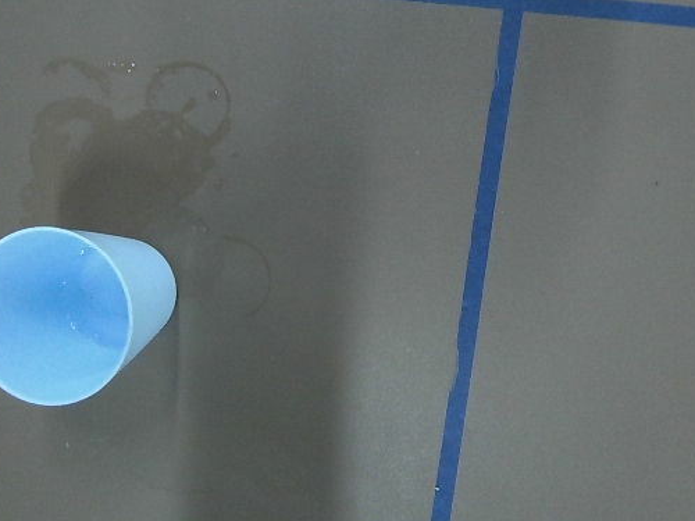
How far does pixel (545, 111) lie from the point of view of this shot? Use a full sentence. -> The range from the camera to pixel (545, 111) is 33 centimeters.
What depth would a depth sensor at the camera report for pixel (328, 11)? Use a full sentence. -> Pixel (328, 11) lies at roughly 34 centimeters from the camera.
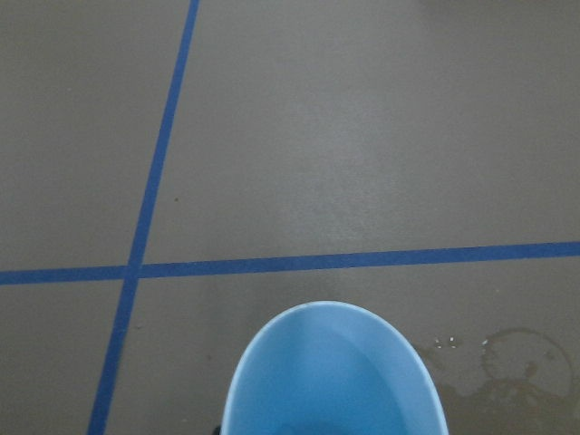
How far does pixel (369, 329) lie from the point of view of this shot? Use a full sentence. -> The range from the camera to pixel (369, 329) is 15 centimeters.
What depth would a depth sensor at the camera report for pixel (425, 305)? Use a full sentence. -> Pixel (425, 305) lies at roughly 25 centimeters from the camera.
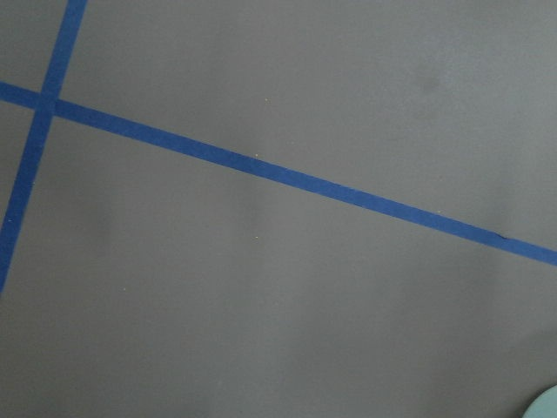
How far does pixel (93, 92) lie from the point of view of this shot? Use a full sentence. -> The range from the camera to pixel (93, 92) is 24 centimeters.
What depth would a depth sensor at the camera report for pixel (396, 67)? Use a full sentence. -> Pixel (396, 67) lies at roughly 27 centimeters from the camera.
